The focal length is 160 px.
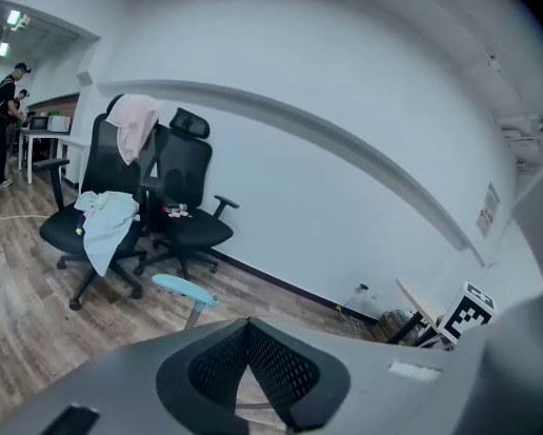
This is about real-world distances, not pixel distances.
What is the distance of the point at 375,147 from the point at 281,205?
0.890 metres

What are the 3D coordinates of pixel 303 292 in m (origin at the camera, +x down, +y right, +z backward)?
(0.786, 0.359, -1.578)

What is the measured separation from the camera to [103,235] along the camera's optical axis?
470 mm

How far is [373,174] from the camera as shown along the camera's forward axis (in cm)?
129.1

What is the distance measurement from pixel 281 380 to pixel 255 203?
1377 mm

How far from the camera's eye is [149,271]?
957mm

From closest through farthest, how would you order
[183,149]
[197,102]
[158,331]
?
[158,331] < [183,149] < [197,102]

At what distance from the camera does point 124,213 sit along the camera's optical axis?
628 mm

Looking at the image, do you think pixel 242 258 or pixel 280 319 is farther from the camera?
pixel 242 258

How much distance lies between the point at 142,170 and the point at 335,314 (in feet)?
7.108

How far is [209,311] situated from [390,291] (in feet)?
6.312

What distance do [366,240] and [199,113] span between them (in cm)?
194.1

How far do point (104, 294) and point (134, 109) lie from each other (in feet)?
3.808

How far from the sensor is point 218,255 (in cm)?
154.3

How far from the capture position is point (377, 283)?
59.57 inches

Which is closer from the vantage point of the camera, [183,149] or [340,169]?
[183,149]

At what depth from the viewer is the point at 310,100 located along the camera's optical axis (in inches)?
42.34

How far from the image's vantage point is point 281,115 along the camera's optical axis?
4.054 feet

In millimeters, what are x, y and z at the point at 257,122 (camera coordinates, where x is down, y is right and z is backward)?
(-802, -101, -1258)

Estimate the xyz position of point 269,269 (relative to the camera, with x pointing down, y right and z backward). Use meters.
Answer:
(0.521, -0.009, -1.553)

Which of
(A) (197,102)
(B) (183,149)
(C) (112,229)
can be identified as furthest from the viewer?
(A) (197,102)

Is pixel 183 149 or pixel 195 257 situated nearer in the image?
pixel 183 149

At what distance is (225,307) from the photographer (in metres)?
1.021
